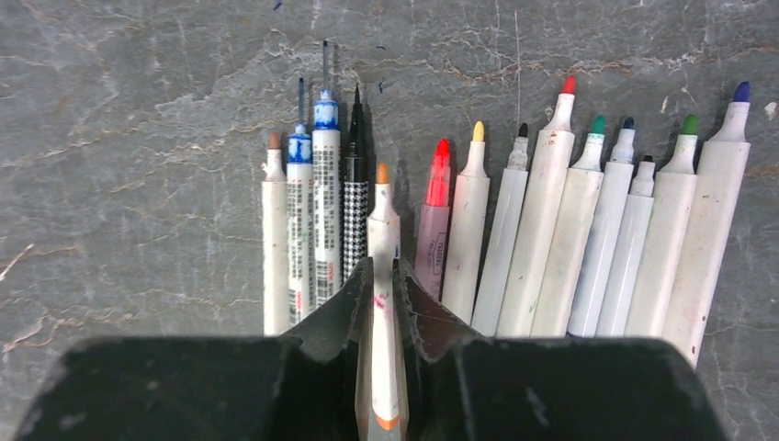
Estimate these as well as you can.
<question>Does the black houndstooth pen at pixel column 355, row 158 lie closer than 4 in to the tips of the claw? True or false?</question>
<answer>true</answer>
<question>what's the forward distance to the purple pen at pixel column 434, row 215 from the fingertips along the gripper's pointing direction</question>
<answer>The forward offset of the purple pen at pixel column 434, row 215 from the gripper's fingertips along the gripper's pointing direction is 0.018 m.</answer>
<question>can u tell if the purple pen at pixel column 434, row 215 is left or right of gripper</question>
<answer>To reach the purple pen at pixel column 434, row 215, the hand has to go right.</answer>
